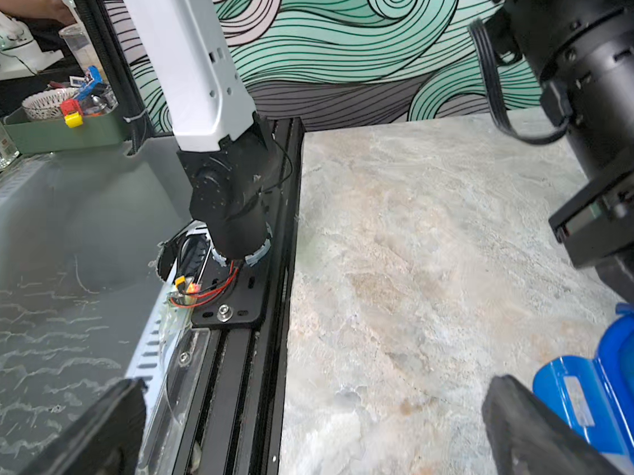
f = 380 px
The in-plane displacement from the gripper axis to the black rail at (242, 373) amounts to 2.3in to the left and 7.9in down.
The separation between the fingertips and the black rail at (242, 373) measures 10.4in.
